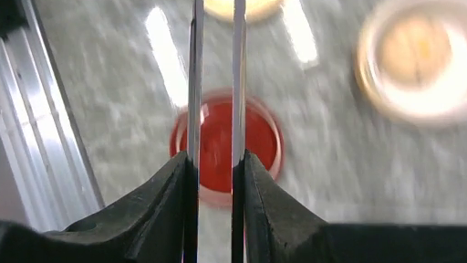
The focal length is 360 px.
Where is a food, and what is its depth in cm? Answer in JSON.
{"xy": [415, 53], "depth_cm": 30.9}
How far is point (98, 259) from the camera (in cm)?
4.9
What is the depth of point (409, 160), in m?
0.35
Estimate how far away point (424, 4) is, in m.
0.31
